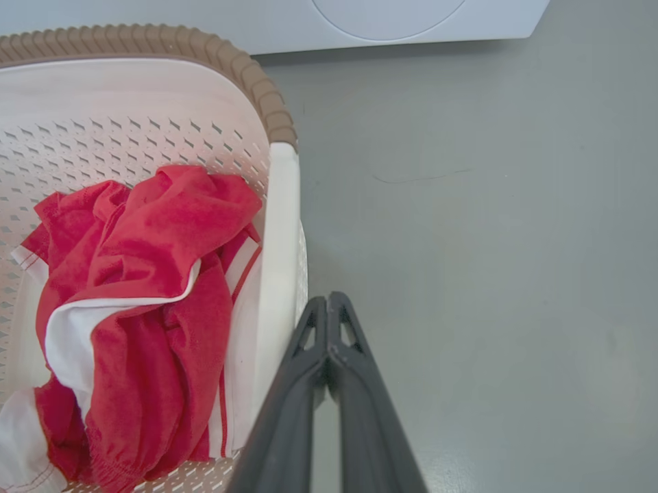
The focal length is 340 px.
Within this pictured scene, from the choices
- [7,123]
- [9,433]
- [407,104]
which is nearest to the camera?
[9,433]

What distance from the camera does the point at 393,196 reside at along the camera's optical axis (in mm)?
265

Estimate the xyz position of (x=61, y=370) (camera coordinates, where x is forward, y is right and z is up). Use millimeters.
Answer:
(173, -145, -67)

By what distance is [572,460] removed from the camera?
0.197m

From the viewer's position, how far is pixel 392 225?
0.850ft

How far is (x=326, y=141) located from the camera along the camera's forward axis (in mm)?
285

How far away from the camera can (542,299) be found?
226mm

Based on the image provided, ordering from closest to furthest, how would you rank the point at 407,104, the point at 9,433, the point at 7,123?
the point at 9,433
the point at 7,123
the point at 407,104

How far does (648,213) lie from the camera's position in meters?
0.227

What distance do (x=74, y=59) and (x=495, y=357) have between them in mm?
294

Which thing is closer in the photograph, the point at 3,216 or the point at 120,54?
the point at 120,54

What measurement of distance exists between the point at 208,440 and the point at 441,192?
0.246 m

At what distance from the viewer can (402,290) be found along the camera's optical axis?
0.803ft

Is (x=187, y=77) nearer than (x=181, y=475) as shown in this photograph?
Yes

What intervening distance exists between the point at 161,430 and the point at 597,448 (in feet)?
0.884

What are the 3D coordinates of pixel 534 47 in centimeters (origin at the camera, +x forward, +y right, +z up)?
(27.3, 16.1, 15.5)

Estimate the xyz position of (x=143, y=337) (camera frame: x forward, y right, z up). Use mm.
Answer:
(193, -109, -53)

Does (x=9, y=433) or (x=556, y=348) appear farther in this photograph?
(x=556, y=348)

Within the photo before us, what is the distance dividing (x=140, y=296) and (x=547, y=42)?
0.343 meters

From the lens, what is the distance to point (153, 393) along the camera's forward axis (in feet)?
0.636

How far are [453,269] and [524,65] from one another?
171mm

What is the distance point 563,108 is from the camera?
25.7 centimetres

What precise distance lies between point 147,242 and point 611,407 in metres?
0.297
